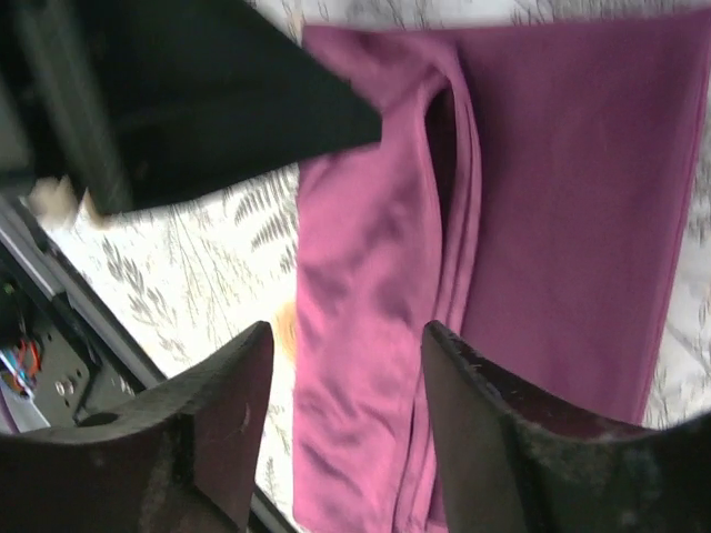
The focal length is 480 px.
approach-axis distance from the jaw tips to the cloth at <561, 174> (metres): 0.06
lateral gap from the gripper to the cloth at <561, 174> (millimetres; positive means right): 81
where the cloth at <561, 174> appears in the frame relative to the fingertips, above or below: above
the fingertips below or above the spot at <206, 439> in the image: above
